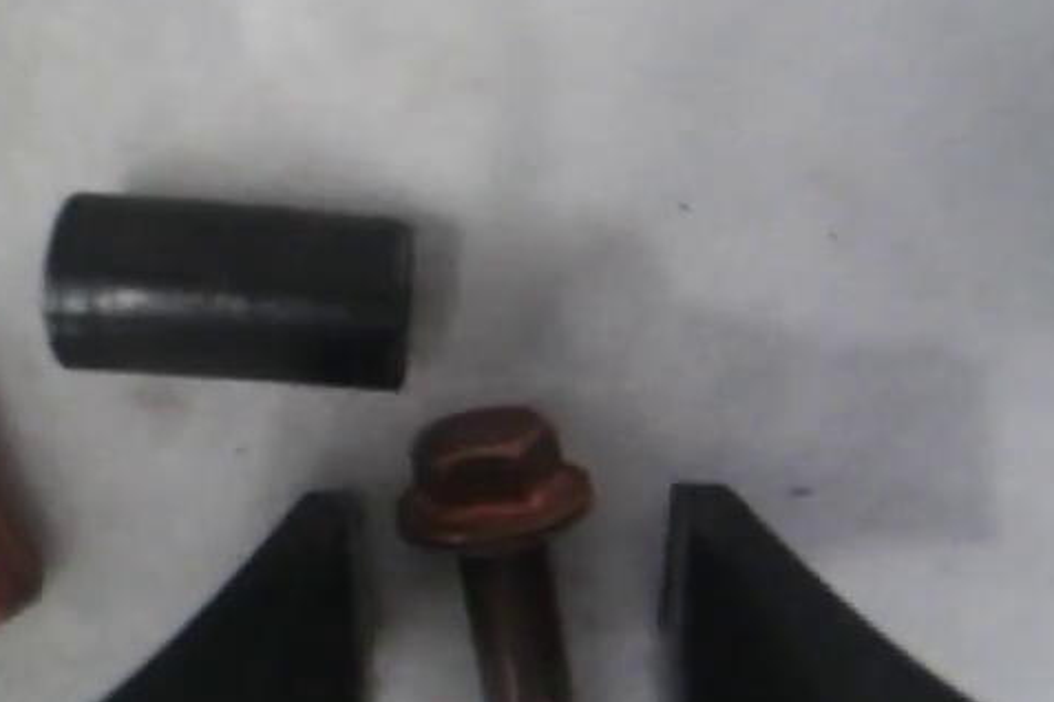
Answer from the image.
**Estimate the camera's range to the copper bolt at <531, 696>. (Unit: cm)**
11.2

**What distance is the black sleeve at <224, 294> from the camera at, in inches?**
3.9

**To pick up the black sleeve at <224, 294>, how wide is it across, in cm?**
1.6

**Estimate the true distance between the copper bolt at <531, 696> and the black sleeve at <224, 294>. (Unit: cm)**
5.2

